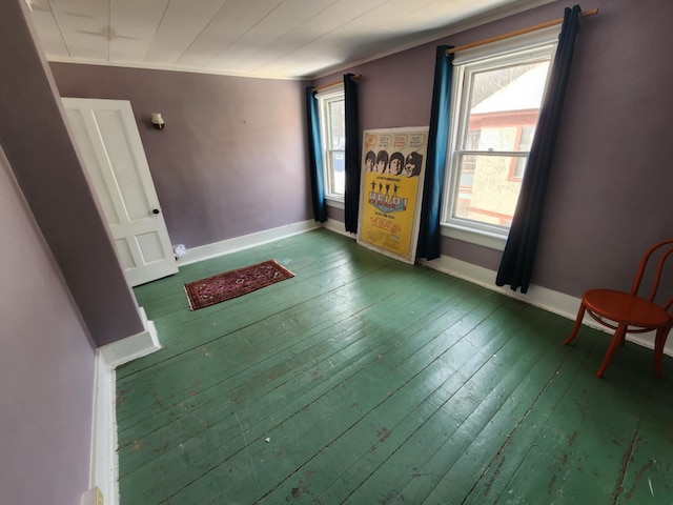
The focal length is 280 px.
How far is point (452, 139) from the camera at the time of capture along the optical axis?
107 inches

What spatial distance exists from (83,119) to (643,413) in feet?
15.2

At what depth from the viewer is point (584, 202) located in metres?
2.03

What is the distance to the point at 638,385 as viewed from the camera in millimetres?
1636

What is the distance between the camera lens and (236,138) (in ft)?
12.0

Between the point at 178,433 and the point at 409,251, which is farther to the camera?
the point at 409,251

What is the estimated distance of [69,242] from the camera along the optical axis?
1660 millimetres

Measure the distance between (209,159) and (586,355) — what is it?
163 inches

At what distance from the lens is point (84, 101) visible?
101 inches

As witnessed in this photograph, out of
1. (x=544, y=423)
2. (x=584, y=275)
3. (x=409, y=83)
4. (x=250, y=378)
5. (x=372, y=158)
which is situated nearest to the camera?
(x=544, y=423)

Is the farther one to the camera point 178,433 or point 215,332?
point 215,332

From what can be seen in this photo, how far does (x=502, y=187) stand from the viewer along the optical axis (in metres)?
2.52

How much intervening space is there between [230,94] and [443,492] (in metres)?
4.19

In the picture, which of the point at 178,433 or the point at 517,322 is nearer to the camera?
the point at 178,433

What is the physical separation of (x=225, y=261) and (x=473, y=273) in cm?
298

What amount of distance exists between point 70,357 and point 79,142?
7.35 feet

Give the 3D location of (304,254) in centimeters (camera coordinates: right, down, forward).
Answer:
(-43, 2, 372)

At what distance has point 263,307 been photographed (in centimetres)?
256

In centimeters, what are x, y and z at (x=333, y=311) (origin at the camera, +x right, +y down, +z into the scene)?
(-2, 53, 245)

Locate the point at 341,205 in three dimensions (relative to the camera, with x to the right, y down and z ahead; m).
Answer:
(0.07, -0.73, 4.31)

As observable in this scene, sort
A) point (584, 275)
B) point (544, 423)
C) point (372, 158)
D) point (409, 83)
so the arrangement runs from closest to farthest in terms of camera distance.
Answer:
point (544, 423), point (584, 275), point (409, 83), point (372, 158)

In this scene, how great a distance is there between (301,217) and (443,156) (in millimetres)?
2465

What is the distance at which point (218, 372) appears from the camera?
186 cm
